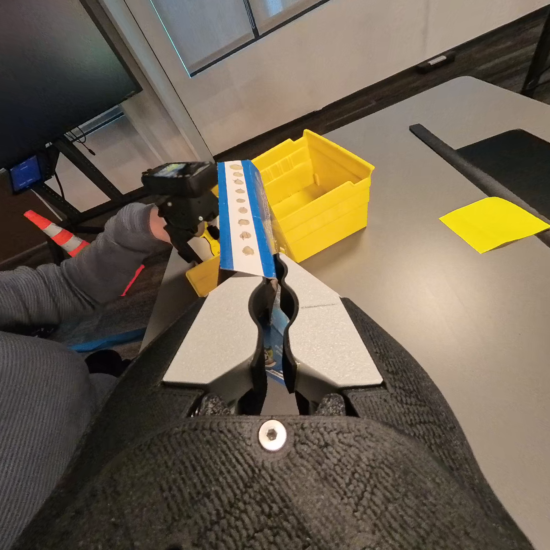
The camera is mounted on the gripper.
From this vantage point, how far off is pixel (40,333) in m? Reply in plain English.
The camera is separated from pixel (40,333) by 1.66 metres.
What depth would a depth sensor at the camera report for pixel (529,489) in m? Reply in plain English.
The depth of pixel (529,489) is 0.17 metres.
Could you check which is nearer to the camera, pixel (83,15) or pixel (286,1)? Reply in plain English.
Of pixel (83,15) and pixel (286,1), the lower depth value goes to pixel (83,15).
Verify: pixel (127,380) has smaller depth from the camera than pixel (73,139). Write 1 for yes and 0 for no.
1
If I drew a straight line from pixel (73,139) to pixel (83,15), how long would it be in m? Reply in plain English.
As the crow flies, pixel (73,139) to pixel (83,15) is 1.25 metres.
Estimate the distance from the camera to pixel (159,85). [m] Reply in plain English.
The camera depth at pixel (159,85) is 1.98 metres.
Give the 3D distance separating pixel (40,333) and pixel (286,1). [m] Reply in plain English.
From pixel (40,333) to pixel (286,1) it is 3.24 metres.
